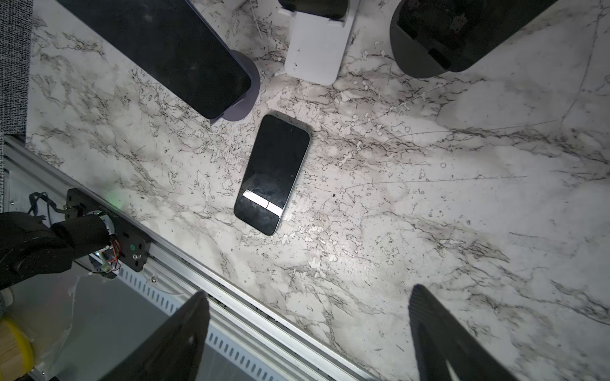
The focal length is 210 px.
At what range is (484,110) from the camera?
218mm

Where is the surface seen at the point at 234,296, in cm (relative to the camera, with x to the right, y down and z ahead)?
(-9.9, 17.1, 34.2)

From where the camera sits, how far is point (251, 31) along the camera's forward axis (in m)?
0.274

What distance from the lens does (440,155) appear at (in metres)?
0.234

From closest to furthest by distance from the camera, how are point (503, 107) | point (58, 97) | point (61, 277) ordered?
point (503, 107) → point (58, 97) → point (61, 277)

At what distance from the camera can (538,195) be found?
21.5 cm

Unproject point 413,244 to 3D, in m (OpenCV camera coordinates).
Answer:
(0.140, 0.070, 0.255)

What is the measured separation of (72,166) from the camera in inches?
16.01

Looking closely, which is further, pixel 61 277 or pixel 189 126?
pixel 61 277

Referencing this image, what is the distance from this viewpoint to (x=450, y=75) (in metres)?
0.222

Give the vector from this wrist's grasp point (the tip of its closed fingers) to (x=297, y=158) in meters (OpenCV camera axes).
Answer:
(0.002, -0.078, 0.175)

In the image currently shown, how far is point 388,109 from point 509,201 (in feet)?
0.502

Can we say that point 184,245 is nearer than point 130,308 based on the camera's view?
Yes

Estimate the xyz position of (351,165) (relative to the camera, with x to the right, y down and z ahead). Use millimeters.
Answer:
(68, -19, 262)

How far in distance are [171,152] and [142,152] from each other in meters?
0.061

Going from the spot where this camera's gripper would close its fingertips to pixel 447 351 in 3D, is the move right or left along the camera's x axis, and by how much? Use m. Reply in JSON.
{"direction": "right", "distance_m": 0.052}

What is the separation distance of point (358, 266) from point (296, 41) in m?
0.274

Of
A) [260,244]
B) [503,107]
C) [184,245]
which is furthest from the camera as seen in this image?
[184,245]

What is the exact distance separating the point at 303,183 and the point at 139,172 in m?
0.285

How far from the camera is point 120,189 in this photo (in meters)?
0.379

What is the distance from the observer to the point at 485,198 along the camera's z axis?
228 mm

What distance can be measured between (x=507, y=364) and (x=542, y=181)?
0.198 metres

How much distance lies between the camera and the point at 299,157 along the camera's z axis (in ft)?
0.881

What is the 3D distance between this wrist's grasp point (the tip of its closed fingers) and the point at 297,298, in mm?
240

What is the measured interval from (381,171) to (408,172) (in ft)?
0.095

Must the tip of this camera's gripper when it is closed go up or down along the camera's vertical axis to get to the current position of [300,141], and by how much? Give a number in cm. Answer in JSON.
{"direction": "up", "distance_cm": 9.8}
